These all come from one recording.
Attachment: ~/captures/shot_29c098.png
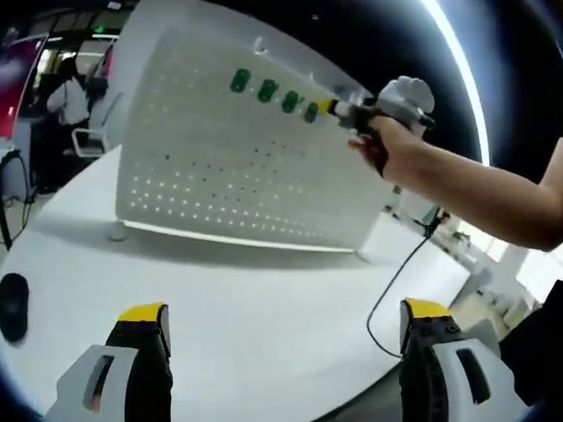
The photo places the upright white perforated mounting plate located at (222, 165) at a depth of 35.9 cm.
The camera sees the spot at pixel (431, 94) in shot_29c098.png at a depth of 19.2 cm.
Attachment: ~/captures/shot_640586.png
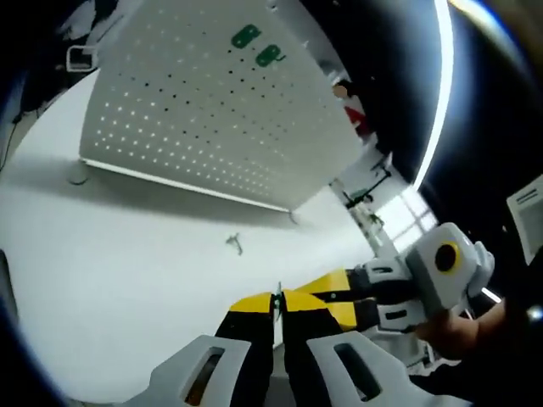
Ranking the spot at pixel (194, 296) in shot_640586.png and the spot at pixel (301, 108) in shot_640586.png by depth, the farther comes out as the spot at pixel (301, 108) in shot_640586.png.
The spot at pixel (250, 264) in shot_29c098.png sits 40.4 cm from the camera.
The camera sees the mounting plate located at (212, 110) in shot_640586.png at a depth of 25.9 cm.
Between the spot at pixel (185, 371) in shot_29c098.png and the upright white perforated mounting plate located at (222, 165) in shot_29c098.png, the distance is 32.9 cm.
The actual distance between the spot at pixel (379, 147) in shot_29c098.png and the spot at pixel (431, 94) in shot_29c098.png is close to 11.9 cm.
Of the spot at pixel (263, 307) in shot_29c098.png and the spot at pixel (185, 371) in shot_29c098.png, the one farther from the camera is the spot at pixel (263, 307) in shot_29c098.png.
